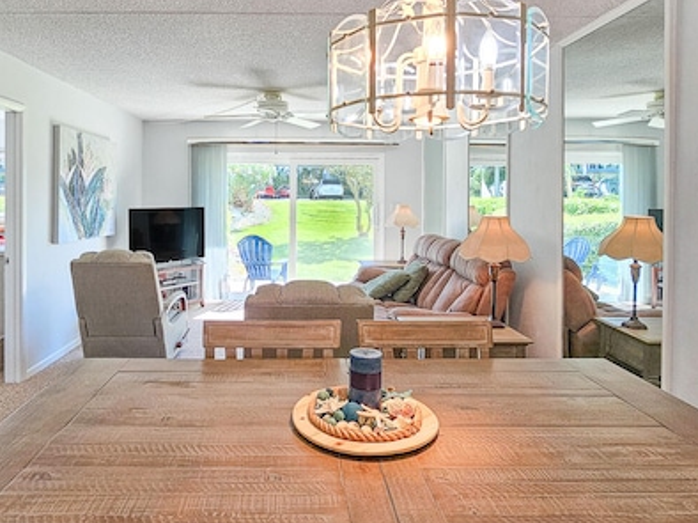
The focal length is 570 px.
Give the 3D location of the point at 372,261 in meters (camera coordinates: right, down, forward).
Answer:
(0.26, -0.01, 7.13)

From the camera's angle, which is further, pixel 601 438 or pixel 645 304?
pixel 645 304

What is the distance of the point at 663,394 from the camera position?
188cm

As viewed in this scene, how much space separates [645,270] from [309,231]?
462 cm

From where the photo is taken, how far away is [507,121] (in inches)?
64.0

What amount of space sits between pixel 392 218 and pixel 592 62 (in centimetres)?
363

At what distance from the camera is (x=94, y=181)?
5209mm

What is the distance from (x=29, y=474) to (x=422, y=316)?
352 cm

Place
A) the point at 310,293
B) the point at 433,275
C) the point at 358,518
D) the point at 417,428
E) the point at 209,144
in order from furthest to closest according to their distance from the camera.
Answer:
the point at 209,144 → the point at 433,275 → the point at 310,293 → the point at 417,428 → the point at 358,518

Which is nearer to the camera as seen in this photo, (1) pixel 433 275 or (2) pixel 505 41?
(2) pixel 505 41

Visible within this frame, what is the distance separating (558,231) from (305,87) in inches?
94.8

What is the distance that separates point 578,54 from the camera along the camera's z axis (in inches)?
146

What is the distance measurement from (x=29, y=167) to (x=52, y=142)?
50cm

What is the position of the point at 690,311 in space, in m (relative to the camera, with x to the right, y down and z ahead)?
(1.53, 0.22, 2.85)

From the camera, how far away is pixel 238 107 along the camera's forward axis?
5.80 metres

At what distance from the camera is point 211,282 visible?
7109mm

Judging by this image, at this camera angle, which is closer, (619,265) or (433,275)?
(619,265)

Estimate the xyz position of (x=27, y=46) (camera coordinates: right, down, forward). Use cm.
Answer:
(-208, -139, 341)

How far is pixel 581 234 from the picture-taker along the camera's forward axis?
12.3ft

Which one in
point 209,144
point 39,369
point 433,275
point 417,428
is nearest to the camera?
point 417,428

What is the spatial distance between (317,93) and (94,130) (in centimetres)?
221

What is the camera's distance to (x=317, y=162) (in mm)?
7260

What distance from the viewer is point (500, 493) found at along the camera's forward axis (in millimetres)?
1203
